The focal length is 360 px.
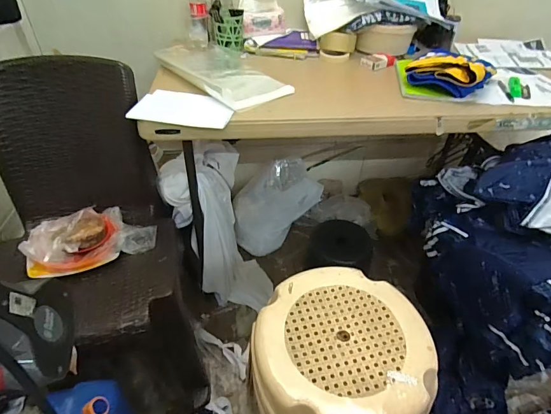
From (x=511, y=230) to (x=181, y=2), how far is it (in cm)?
110.7

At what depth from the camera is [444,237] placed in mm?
980

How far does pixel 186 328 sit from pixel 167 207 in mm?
360

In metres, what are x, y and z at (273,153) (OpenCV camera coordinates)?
(-0.006, -0.203, 1.346)

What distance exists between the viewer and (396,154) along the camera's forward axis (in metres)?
1.570

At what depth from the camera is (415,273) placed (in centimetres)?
136.3

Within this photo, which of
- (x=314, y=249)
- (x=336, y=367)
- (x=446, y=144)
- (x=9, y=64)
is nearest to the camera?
(x=336, y=367)

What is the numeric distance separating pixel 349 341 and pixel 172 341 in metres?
0.423

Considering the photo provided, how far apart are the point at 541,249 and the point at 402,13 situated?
2.407 ft

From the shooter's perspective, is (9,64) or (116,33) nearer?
(9,64)

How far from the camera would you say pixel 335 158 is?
158.3cm

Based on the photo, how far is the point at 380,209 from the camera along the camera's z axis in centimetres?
160.9

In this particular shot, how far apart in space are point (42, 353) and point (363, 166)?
1.450 meters

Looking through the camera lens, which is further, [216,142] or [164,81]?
[216,142]

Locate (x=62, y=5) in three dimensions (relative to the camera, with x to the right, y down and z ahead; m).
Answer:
(-0.664, -0.628, 1.114)

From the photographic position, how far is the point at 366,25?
1053 millimetres

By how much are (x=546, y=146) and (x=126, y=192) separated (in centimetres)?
106.8

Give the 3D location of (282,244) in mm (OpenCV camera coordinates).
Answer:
(30, 157, 1478)

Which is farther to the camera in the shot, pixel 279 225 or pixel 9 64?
pixel 279 225

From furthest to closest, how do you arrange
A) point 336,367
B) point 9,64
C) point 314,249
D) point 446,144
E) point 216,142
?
point 446,144 > point 314,249 > point 216,142 > point 9,64 > point 336,367

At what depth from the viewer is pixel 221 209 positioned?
1.063 m

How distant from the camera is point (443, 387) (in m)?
1.030

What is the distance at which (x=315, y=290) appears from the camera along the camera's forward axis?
713mm
